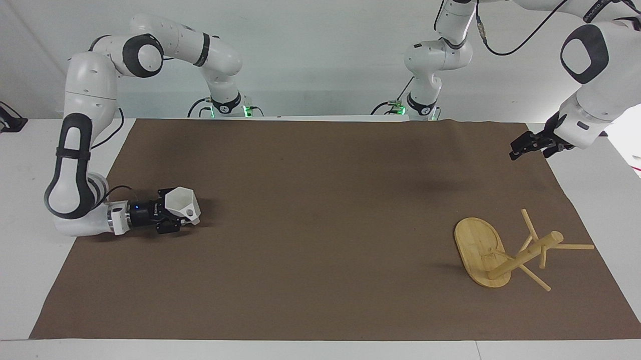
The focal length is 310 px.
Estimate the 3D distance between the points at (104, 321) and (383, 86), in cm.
170.7
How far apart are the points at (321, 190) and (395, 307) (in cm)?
42.7
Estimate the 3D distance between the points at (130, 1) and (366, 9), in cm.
110.7
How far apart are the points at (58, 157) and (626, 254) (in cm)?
159.5
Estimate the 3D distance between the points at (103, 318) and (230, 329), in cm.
33.3
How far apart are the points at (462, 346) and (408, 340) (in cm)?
13.5
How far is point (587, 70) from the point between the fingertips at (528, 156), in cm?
27.4
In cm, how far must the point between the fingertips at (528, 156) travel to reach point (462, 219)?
27.6
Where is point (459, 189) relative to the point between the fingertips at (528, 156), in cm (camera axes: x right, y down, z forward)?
-5.6, 9.3, 26.5
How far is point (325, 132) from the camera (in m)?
1.209
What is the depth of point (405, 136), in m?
1.204
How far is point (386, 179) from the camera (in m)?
1.081
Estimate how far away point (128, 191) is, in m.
1.027
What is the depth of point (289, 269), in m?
0.886
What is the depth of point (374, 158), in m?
1.137
